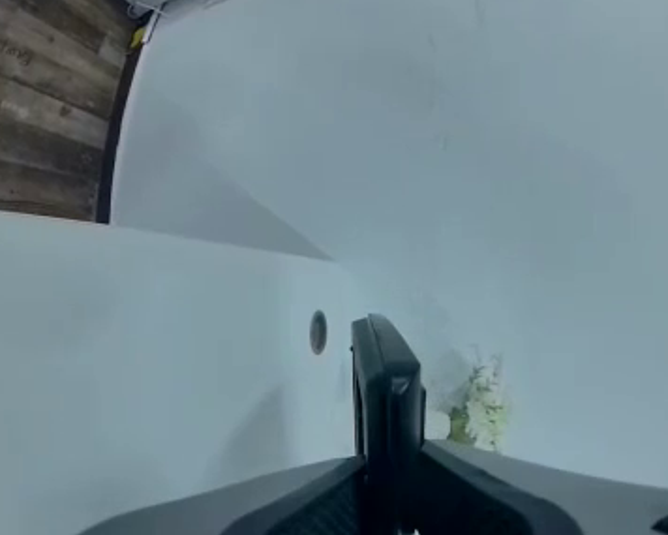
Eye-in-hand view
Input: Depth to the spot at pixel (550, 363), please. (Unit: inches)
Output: 16.7 inches.
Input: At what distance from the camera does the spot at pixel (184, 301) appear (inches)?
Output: 8.1 inches.
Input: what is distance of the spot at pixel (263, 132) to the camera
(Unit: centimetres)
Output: 63.2 centimetres.
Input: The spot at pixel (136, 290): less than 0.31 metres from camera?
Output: Yes.
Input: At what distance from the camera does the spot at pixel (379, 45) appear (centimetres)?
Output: 57.0 centimetres.
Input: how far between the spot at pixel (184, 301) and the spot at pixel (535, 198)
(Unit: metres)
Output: 0.574 metres.
